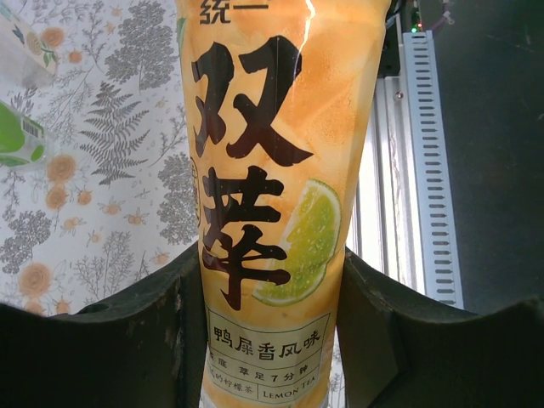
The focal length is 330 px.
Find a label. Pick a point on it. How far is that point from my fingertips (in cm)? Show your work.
Where the fingertips would meet: at (271, 246), depth ≈ 14.9 cm
Label: at (269, 367), depth ≈ 11.1 cm
Forward = object depth − fingertip depth = 11.1 − 14.9 = -3.8 cm
Right of the fingertips ≈ -0.1 cm
Down from the fingertips ≈ 3.6 cm
Total distance = √(forward² + right² + down²) = √((-3.8)² + (-0.1)² + 3.6²) = 5.2 cm
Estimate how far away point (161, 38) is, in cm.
48.6
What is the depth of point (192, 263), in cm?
11.3
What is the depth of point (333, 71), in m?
0.08
